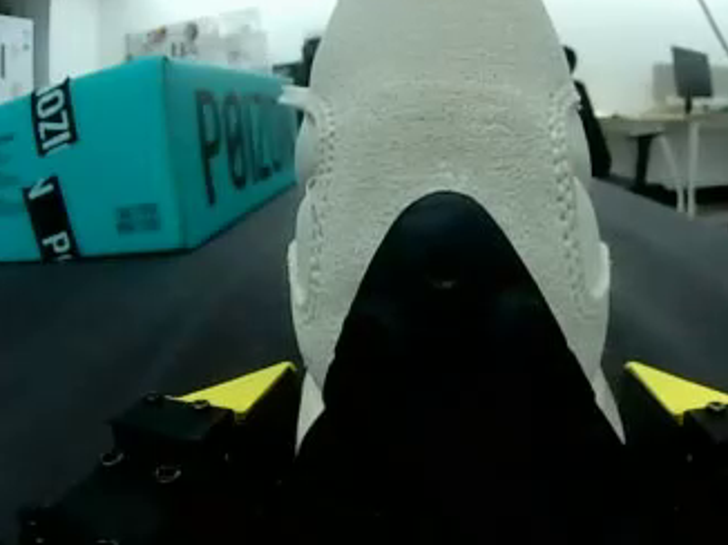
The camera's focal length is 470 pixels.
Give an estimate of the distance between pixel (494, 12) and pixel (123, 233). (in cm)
38.1 cm
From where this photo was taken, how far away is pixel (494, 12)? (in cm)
It's roughly 6.8 cm from the lens.
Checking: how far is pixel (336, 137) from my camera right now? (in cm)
Roughly 7.6 cm from the viewpoint.
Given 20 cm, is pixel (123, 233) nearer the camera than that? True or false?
False
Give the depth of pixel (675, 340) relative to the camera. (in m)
Close to 0.151 m.
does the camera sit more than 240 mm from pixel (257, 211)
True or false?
True
